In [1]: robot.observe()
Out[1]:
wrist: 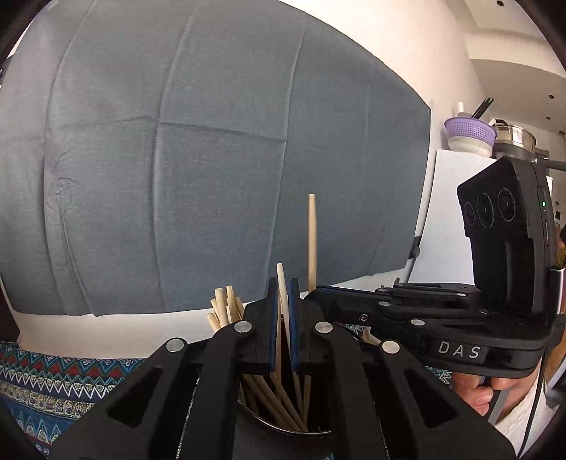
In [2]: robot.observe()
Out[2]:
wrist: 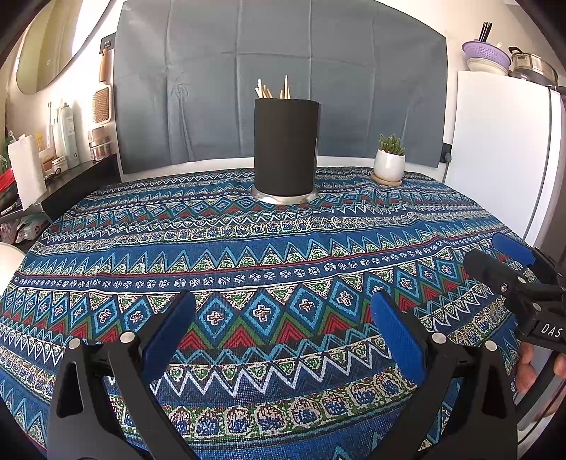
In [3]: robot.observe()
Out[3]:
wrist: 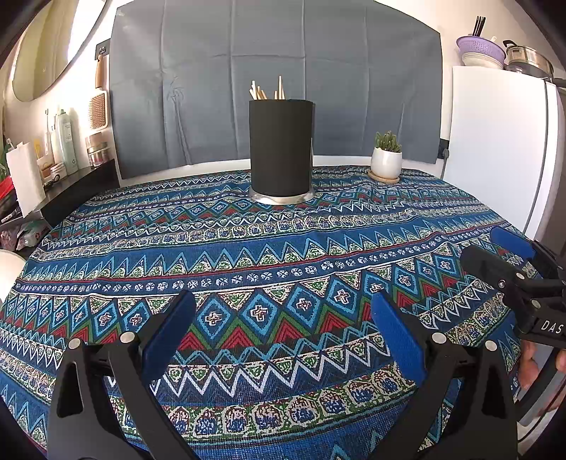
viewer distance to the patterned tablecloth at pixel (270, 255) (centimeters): 23.2
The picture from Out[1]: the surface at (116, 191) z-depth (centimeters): 23.7
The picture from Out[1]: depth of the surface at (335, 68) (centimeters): 34.9
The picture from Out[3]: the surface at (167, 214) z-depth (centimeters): 31.8
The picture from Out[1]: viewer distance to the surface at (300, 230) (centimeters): 41.9
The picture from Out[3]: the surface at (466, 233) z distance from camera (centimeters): 27.2
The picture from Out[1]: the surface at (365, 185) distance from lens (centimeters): 48.1
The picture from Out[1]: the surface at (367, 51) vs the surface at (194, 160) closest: surface at (194, 160)
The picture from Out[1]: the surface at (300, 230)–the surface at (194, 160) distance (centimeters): 23.3
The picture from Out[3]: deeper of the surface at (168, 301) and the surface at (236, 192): surface at (236, 192)
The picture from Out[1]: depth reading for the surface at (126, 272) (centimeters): 27.4
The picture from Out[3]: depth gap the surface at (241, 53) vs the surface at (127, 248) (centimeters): 21.3
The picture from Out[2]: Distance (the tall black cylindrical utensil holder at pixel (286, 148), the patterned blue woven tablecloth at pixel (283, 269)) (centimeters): 18.9
